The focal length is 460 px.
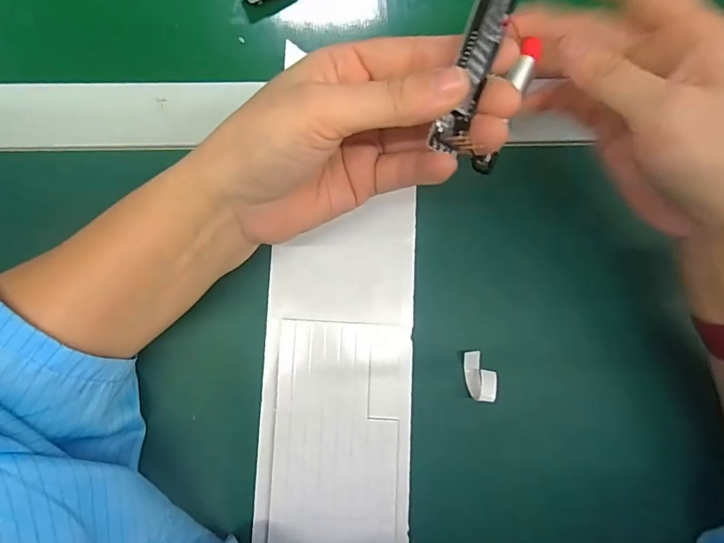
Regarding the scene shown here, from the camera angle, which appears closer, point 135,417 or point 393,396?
point 135,417

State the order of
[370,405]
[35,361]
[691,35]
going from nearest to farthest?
[35,361] < [691,35] < [370,405]

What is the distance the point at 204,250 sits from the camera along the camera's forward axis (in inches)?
7.58

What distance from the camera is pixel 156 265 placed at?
0.603 ft

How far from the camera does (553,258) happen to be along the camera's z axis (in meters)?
0.298

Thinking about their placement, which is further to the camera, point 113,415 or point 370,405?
point 370,405

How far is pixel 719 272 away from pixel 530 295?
0.088 m

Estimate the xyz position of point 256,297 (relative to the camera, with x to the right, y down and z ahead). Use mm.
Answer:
(-60, 14, 250)

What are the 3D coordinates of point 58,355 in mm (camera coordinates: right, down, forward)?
(-122, 34, 171)

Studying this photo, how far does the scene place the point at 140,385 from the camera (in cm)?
22.9

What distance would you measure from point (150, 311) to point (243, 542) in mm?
132

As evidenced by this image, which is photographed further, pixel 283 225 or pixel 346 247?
pixel 346 247

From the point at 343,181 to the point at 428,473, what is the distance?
0.530 feet

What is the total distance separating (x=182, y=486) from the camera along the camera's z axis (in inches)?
9.26

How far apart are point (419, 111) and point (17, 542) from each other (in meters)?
0.211

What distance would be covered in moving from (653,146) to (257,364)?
0.677ft

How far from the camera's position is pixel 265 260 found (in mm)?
253

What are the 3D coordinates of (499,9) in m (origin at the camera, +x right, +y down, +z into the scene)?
(0.050, -0.099, 0.178)

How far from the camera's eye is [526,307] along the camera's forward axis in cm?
29.3

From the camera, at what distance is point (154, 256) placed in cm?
18.2

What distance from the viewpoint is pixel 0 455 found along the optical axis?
153mm

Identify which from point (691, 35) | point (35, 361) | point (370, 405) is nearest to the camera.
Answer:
point (35, 361)

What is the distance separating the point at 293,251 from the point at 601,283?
18.4 centimetres
